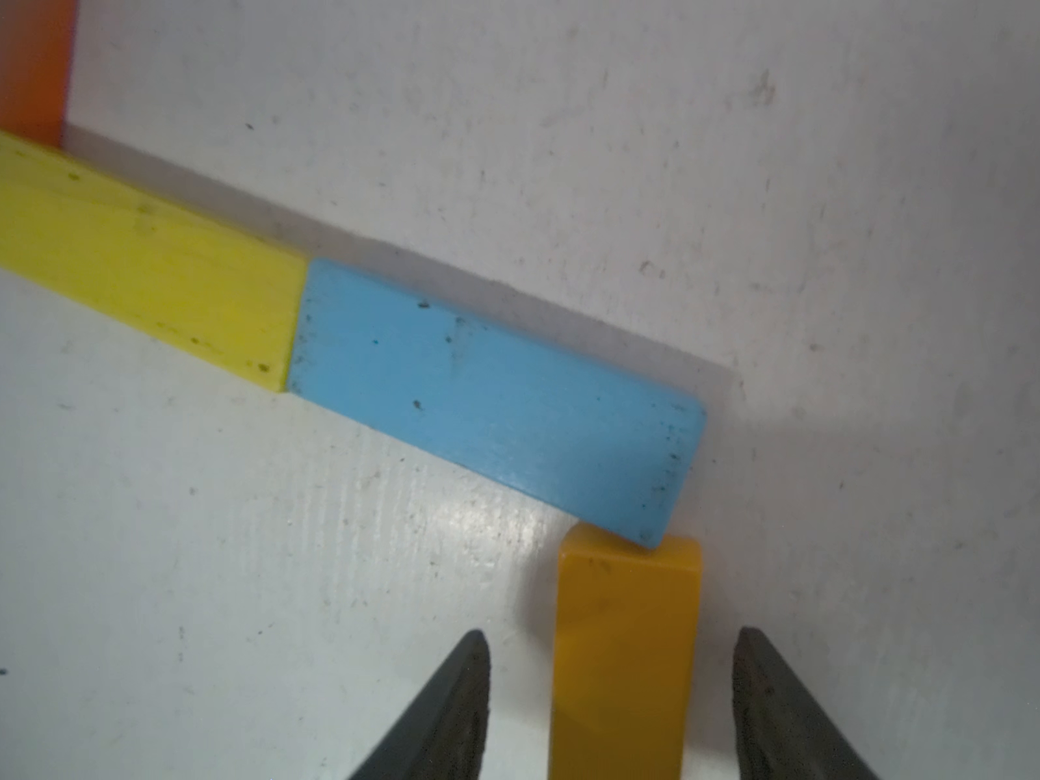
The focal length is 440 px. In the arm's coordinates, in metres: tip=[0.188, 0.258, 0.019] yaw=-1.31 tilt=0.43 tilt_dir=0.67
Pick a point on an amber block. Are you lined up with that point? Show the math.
Amber block: at (624, 641)
Going straight down, the gripper lands at: (603, 656)
Offset right in the picture ~ 0.005 m
Offset up in the picture ~ 0.009 m
Picture right, in the arm's axes = (cos(yaw), sin(yaw)) = (cos(-1.31), sin(-1.31)) = (0.258, -0.966)
Picture up, in the arm's axes = (-sin(yaw), cos(yaw)) = (0.966, 0.258)
Move = offset right * picture right + offset up * picture up = 0.005 * (0.258, -0.966) + 0.009 * (0.966, 0.258) = (0.010, -0.003) m
Target = tip + move = (0.188, 0.258) + (0.010, -0.003) = (0.198, 0.255) m
Length of the move = sqrt(0.010**2 + (-0.003)**2) = 0.010 m
Lined up (within 0.02 m)? 0.010 < 0.02, so yes
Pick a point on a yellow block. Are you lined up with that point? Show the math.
Yellow block: at (136, 256)
Going straight down, the gripper lands at: (603, 656)
Offset right in the picture ~ -0.098 m
Offset up in the picture ~ 0.079 m
Picture right, in the arm's axes = (cos(yaw), sin(yaw)) = (cos(-1.31), sin(-1.31)) = (0.258, -0.966)
Picture up, in the arm's axes = (-sin(yaw), cos(yaw)) = (0.966, 0.258)
Move = offset right * picture right + offset up * picture up = -0.098 * (0.258, -0.966) + 0.079 * (0.966, 0.258) = (0.051, 0.115) m
Target = tip + move = (0.188, 0.258) + (0.051, 0.115) = (0.239, 0.373) m
Length of the move = sqrt(0.051**2 + 0.115**2) = 0.126 m
Lined up (within 0.02 m)? 0.126 >= 0.02, so no
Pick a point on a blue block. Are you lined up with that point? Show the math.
Blue block: at (493, 405)
Going straight down, the gripper lands at: (603, 656)
Offset right in the picture ~ -0.021 m
Offset up in the picture ~ 0.051 m
Picture right, in the arm's axes = (cos(yaw), sin(yaw)) = (cos(-1.31), sin(-1.31)) = (0.258, -0.966)
Picture up, in the arm's axes = (-sin(yaw), cos(yaw)) = (0.966, 0.258)
Move = offset right * picture right + offset up * picture up = -0.021 * (0.258, -0.966) + 0.051 * (0.966, 0.258) = (0.044, 0.033) m
Target = tip + move = (0.188, 0.258) + (0.044, 0.033) = (0.232, 0.291) m
Length of the move = sqrt(0.044**2 + 0.033**2) = 0.055 m
Lined up (within 0.02 m)? 0.055 >= 0.02, so no
